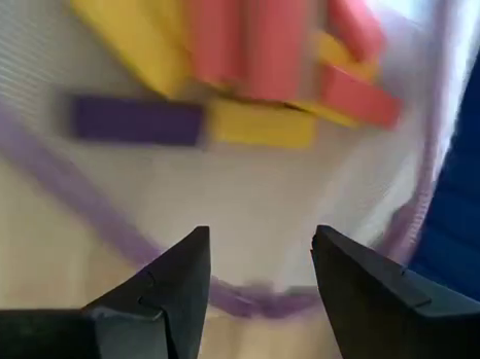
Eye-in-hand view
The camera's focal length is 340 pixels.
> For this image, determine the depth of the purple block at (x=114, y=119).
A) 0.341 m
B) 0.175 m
B)
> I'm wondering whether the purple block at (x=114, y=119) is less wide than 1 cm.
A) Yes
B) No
B)
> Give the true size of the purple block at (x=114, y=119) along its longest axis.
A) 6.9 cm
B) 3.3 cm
A)
